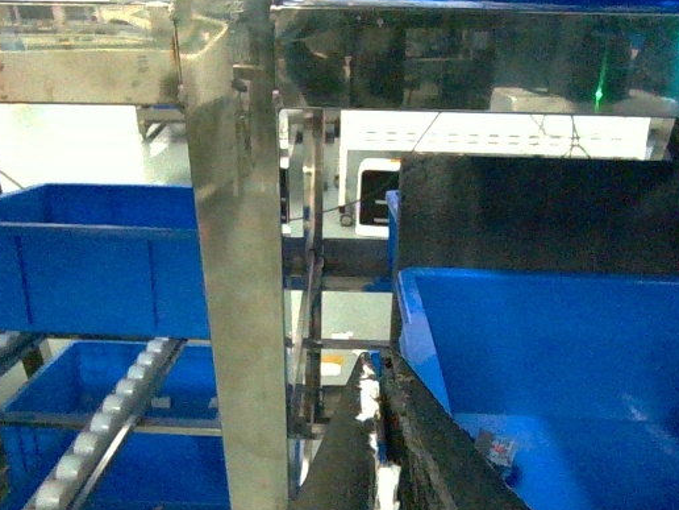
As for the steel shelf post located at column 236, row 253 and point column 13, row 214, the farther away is point column 13, row 214.
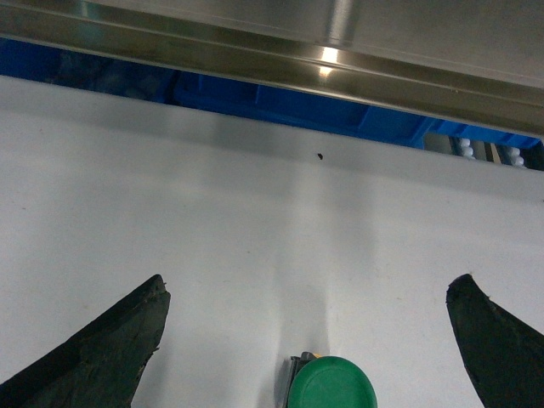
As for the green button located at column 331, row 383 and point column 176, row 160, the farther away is point column 176, row 160.
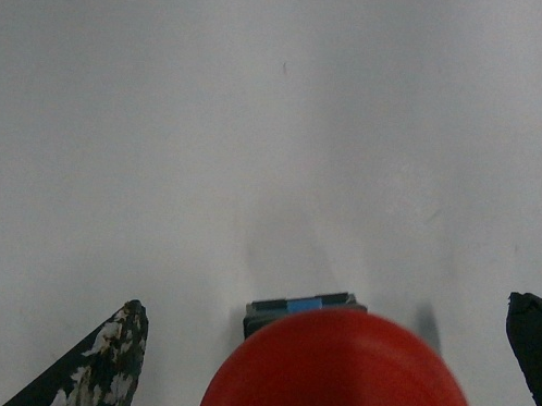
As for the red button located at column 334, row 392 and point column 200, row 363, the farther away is point column 200, row 363.
